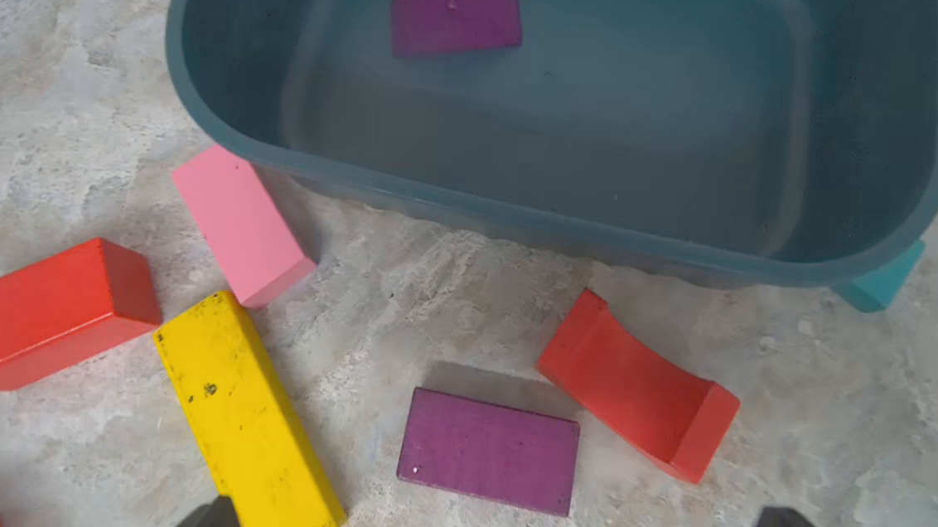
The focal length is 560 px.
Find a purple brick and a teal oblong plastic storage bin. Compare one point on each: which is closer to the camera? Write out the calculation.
Purple brick: at (487, 450), depth ≈ 19.2 cm
Teal oblong plastic storage bin: at (708, 129), depth ≈ 23.6 cm
Comparison: 19.2 < 23.6
Closer: purple brick
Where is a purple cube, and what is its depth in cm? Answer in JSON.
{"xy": [454, 8], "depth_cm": 22.3}
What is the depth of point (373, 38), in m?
0.25
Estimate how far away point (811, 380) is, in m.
0.21
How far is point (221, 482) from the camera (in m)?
0.19
